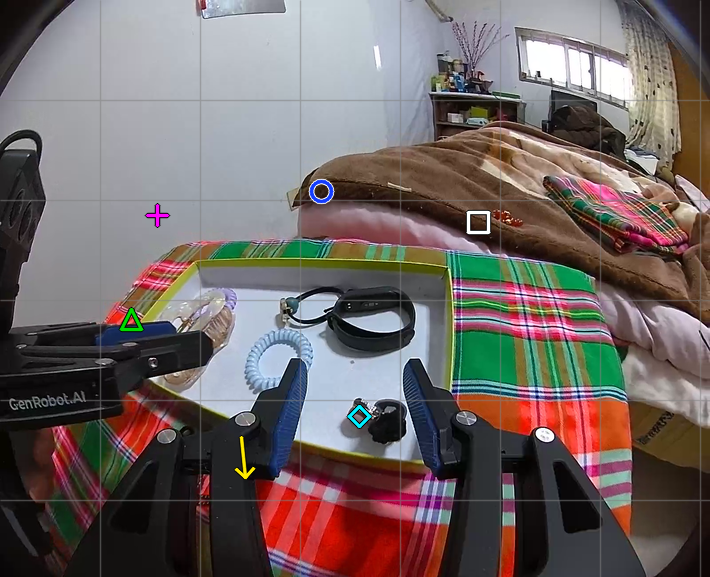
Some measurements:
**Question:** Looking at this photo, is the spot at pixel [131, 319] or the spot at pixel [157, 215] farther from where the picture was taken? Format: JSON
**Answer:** {"estimate": "spot at pixel [157, 215]"}

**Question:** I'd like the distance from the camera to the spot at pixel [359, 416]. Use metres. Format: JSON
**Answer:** {"estimate_m": 0.148}

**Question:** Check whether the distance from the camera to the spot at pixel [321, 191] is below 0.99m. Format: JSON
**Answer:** {"estimate": true}

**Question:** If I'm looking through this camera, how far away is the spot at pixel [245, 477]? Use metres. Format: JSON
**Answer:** {"estimate_m": 0.054}

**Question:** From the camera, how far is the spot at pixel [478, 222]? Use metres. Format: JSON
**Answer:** {"estimate_m": 0.346}

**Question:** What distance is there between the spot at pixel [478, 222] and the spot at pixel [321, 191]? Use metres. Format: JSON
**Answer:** {"estimate_m": 0.266}

